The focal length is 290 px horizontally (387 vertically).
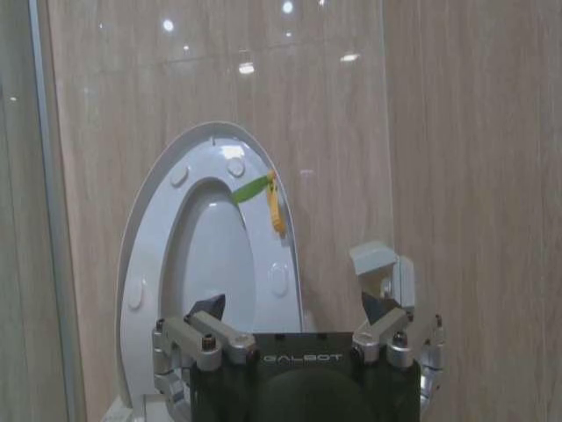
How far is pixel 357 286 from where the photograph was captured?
882 mm

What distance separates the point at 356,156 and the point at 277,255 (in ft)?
1.48

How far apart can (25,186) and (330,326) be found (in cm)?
98.9

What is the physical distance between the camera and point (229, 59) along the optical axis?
35.41 inches

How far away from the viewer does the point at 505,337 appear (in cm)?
40.3

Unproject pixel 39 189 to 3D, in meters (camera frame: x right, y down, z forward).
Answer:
(-0.772, -0.060, 0.892)

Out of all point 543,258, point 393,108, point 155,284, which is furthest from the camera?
point 393,108

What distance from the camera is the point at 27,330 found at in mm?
850

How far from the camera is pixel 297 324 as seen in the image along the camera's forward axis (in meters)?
0.52

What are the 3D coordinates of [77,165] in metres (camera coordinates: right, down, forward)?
(-0.688, -0.123, 0.942)

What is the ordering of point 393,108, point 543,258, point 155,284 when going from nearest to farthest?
1. point 543,258
2. point 155,284
3. point 393,108

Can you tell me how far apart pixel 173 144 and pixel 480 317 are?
0.67 metres

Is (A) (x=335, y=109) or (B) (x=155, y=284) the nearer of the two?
(B) (x=155, y=284)

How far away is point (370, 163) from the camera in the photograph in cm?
88.4

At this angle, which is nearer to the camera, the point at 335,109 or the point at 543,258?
the point at 543,258

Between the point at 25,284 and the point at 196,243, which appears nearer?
the point at 196,243

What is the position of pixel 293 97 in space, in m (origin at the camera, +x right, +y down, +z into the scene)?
(0.033, -0.278, 0.895)

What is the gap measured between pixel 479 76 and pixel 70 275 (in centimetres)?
117.2

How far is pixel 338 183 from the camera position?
2.937 feet

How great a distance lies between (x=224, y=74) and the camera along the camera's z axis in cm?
90.3

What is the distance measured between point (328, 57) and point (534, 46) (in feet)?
1.98

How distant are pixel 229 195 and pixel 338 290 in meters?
0.44

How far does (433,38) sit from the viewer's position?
0.57m
